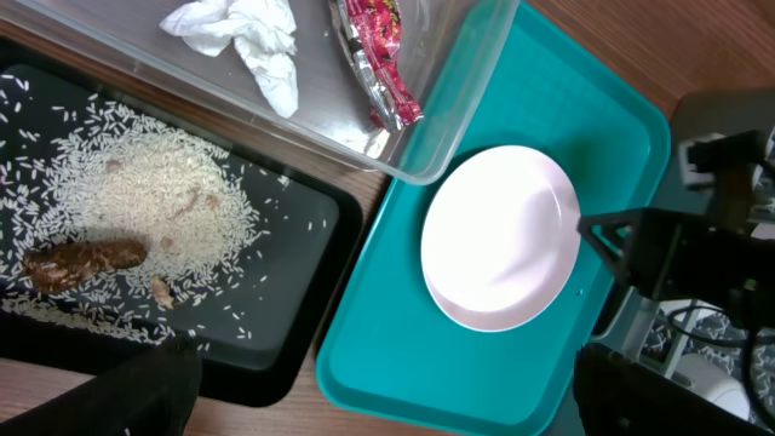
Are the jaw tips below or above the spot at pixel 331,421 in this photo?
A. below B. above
B
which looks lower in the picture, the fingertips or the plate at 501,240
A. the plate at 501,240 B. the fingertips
B
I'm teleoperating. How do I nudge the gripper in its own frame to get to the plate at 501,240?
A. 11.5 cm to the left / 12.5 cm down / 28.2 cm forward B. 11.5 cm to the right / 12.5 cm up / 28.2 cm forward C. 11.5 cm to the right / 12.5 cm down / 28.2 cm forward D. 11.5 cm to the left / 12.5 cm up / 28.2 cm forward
C
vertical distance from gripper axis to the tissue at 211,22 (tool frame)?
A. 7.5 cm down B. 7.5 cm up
B
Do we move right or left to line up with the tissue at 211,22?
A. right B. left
B
